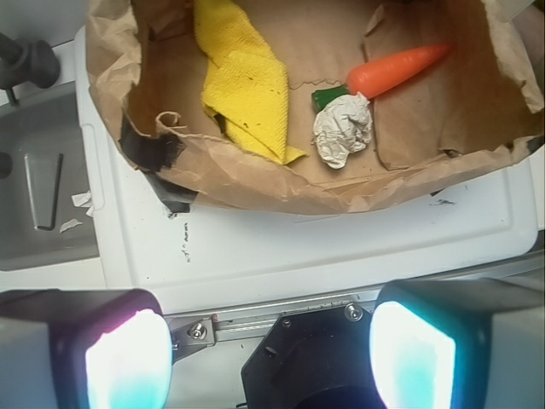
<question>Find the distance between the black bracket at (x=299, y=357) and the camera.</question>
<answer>about 23.8 cm</answer>
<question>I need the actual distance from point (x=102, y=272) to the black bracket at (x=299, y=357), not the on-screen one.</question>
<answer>about 21.8 cm</answer>
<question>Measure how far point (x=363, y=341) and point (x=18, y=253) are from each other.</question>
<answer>about 40.4 cm</answer>
